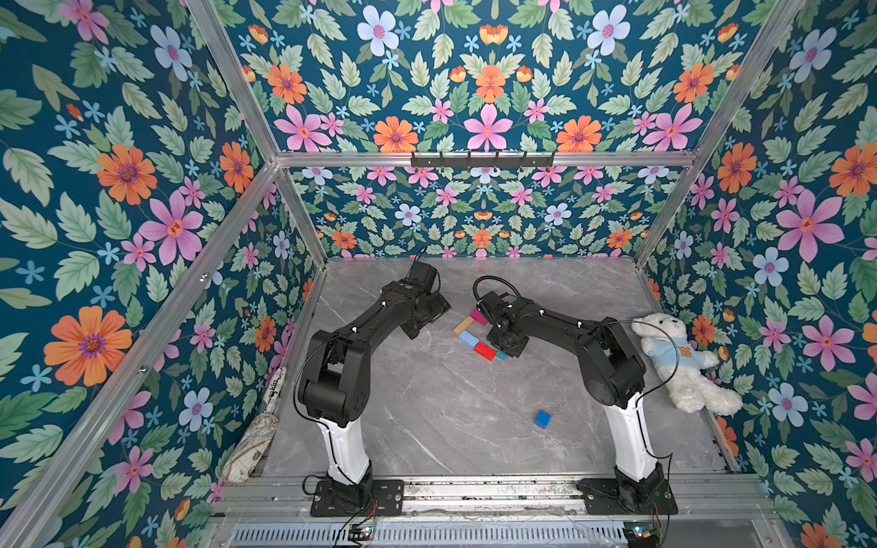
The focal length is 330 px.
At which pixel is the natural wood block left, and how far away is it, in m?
(469, 321), 1.048 m
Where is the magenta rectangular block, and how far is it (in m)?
(476, 314), 1.062 m
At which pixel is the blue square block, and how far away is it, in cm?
(542, 420), 85.9 cm
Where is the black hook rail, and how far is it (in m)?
(497, 161), 0.939 m
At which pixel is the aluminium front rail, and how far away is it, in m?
(729, 496), 0.764 m
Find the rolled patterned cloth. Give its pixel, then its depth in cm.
(245, 459), 77.9 cm
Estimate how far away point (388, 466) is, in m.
0.801
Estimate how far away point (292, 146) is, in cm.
93.1
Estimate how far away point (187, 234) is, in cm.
68.7
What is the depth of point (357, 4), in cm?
68.8
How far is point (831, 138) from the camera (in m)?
0.623
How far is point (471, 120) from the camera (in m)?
0.876
